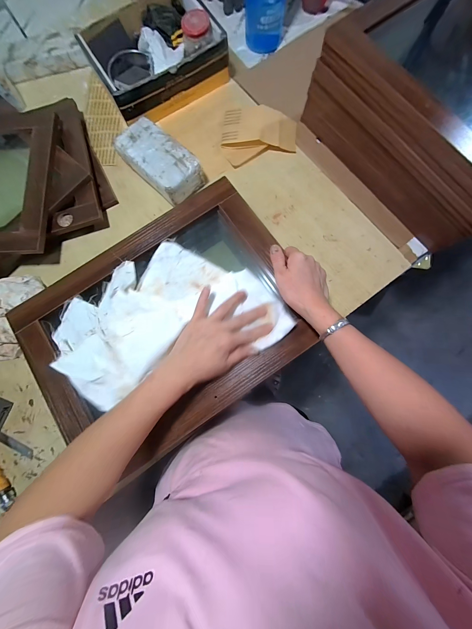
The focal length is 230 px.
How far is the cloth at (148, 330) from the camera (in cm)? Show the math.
Opposite edges: (51, 367), (265, 285)
Actual size ≈ 38.2 cm
Size in the image = √((265 − 51)² + (367 − 285)²) = 229 px
Depth = focal length × actual size ÷ size in the image = 230 × 38.2 ÷ 229 = 38.4 cm
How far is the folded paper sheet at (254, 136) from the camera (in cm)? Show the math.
Opposite edges: (221, 136), (296, 136)
Actual size ≈ 18.3 cm
Size in the image = 296 − 221 = 75 px
Depth = focal length × actual size ÷ size in the image = 230 × 18.3 ÷ 75 = 56.1 cm
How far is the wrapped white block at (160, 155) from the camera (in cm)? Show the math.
Opposite edges: (126, 129), (196, 191)
Actual size ≈ 22.3 cm
Size in the image = √((196 − 126)² + (191 − 129)²) = 94 px
Depth = focal length × actual size ÷ size in the image = 230 × 22.3 ÷ 94 = 54.6 cm
